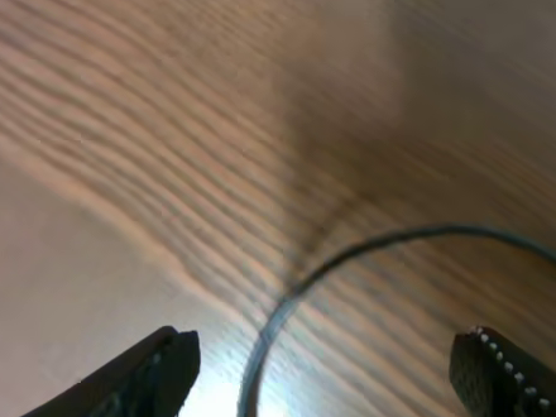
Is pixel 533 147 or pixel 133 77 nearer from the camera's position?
pixel 533 147

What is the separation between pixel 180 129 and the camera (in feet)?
0.668

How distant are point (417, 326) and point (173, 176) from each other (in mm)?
135

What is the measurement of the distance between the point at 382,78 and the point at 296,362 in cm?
14.1

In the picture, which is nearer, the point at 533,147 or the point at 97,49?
the point at 533,147

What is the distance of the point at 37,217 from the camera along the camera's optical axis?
0.679 ft

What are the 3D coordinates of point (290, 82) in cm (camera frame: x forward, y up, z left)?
(20.0, 6.1, -0.6)

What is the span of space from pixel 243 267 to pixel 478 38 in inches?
6.33

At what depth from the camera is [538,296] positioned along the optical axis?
0.180m

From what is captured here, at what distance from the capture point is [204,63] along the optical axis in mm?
205

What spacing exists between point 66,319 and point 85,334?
0.011 meters

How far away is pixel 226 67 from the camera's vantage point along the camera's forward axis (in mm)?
204

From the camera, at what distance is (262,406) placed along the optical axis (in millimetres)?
189

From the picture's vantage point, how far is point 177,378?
0.099m

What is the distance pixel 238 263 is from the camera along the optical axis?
196 mm

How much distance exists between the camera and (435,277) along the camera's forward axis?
186mm

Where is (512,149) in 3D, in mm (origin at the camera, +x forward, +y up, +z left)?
(187, 29, -114)

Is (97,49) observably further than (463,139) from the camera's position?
Yes

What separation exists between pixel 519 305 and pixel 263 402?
0.128 metres

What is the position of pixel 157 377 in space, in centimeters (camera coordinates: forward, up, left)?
(8.7, -3.4, 2.4)

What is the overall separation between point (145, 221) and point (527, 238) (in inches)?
7.14
